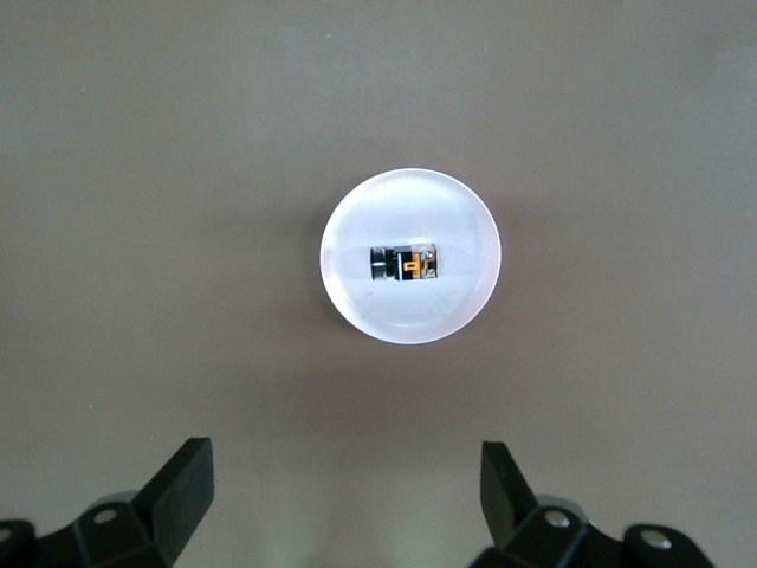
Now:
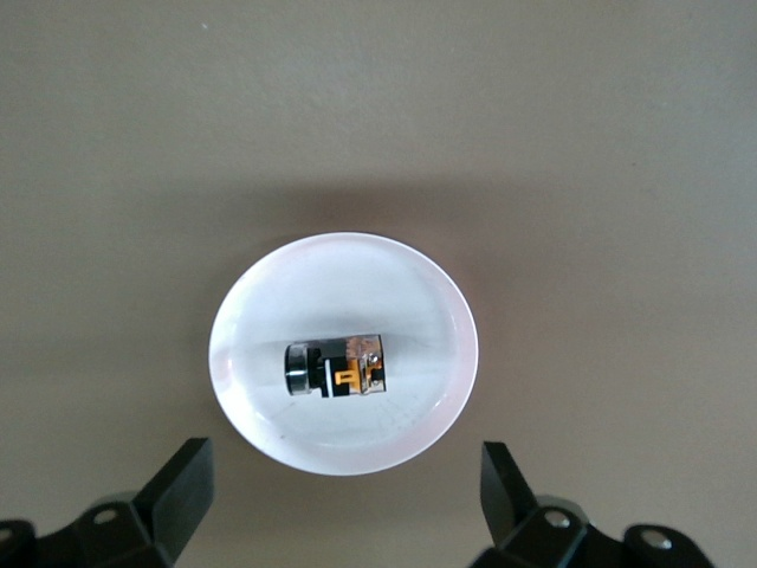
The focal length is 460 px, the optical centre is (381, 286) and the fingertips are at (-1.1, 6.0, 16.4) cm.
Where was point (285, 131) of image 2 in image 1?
[376, 102]
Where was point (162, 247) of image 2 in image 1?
[291, 179]
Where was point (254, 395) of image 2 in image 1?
[346, 285]
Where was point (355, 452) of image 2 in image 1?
[413, 330]
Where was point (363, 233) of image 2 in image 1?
[426, 169]
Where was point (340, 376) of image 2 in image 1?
[407, 265]
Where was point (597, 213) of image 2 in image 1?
[587, 160]
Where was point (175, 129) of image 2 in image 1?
[305, 101]
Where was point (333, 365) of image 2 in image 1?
[403, 257]
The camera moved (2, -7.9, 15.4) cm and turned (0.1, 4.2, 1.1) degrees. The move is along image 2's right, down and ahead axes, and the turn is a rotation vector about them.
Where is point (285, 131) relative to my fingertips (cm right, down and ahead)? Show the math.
Match in image 1: (376, 102)
Lens distortion: small
Corrected for the turn = (376, 102) rotated by (-0.1, -4.2, -1.1) degrees = (339, 103)
Shift in x = 339 − 285 = 54 px
Pixels from centre = 339 − 381 = -42 px
Depth = (focal length × move right − pixels from centre × move ahead) ÷ shift = (460 × 2 − (-42) × 15.4) ÷ 54 = (920 − (-646.8)) ÷ 54 = 1566.8 ÷ 54 = 29.0 cm
Right of the camera = (x − centre x) × depth ÷ focal length = (285 − 381) × 29.0 ÷ 460 = -6.1 cm
Down from the camera = (y − centre y) × depth ÷ focal length = (131 − 286) × 29.0 ÷ 460 = -9.8 cm
From the fingertips = (right, down, depth) − fingertips = (-6.1, -9.8, 29.0) − (-1.1, 6.0, 16.4) = (-5.0, -15.8, 12.6) cm
Is that point where the fingertips would close? no
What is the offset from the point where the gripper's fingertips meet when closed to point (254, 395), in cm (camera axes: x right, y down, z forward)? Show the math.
Match in image 1: (346, 285)
Lens distortion: small
Corrected for the turn = (346, 285) rotated by (-0.1, -4.2, -1.1) degrees = (312, 287)
Shift in y = 287 − 395 = -108 px
Pixels from centre = 287 − 286 = 1 px
Depth = (focal length × move down − pixels from centre × move ahead) ÷ shift = (460 × (-7.9) − 1 × 15.4) ÷ (-108) = (-3634 − 15.4) ÷ (-108) = -3649.4 ÷ (-108) = 33.8 cm
Right of the camera = (x − centre x) × depth ÷ focal length = (254 − 381) × 33.8 ÷ 460 = -9.3 cm
Down from the camera = (y − centre y) × depth ÷ focal length = (395 − 286) × 33.8 ÷ 460 = 8.0 cm
From the fingertips = (right, down, depth) − fingertips = (-9.3, 8.0, 33.8) − (-1.1, 6.0, 16.4) = (-8.2, 2.0, 17.4) cm
Is that point where the fingertips would close? no
